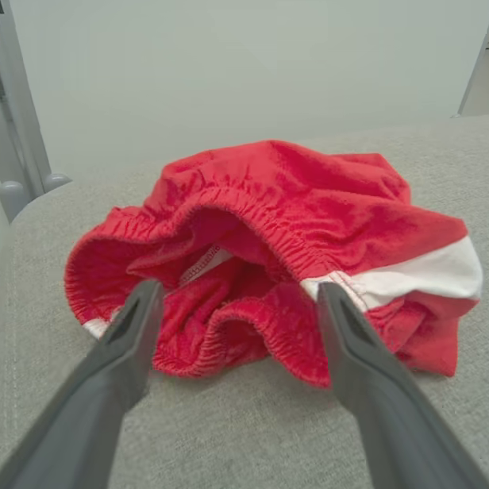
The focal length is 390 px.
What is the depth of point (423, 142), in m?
0.435
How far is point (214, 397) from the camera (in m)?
0.189
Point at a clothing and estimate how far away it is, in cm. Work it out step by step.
Position in the image: (270, 217)
Opposite edges: (74, 247), (481, 277)
Apparent size = sqrt((481 - 74)^2 + (277 - 247)^2) = 408 px
True size: about 19.7 cm
Depth = focal length * true size / apparent size = 390 * 19.7 / 408 = 18.8 cm
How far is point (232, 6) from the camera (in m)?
0.606
